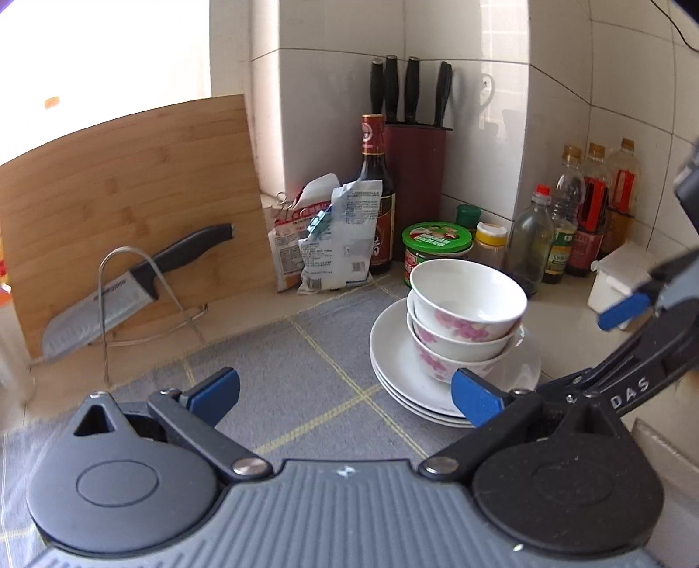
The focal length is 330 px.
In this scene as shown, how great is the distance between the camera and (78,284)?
0.276m

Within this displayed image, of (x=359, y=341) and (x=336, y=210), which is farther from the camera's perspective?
(x=336, y=210)

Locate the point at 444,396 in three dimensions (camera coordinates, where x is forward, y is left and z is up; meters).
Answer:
(0.282, -0.092, -0.096)

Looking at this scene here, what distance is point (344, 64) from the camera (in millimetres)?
424

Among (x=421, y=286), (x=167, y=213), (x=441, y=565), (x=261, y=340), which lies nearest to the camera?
(x=441, y=565)

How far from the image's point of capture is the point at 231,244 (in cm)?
36.1

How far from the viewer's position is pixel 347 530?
39 mm

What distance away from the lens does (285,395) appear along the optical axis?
310 millimetres

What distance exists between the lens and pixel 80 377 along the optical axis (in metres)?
0.303

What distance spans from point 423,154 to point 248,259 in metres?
0.299

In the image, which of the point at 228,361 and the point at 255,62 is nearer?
the point at 228,361

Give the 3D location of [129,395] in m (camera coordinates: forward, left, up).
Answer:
(0.291, 0.242, -0.114)

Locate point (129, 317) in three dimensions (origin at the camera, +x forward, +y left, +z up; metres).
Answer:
(0.312, 0.248, -0.028)

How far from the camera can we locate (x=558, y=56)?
0.344 m

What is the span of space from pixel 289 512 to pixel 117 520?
0.030m

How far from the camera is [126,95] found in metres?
0.389

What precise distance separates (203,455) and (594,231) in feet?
2.090

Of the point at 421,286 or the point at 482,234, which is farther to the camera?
the point at 482,234

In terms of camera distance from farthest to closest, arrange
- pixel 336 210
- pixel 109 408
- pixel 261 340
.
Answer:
pixel 336 210 → pixel 261 340 → pixel 109 408

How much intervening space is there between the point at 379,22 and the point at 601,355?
2.049 feet

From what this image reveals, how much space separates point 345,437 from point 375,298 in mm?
222

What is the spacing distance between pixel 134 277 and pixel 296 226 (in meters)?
0.243

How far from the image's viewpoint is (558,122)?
410 mm
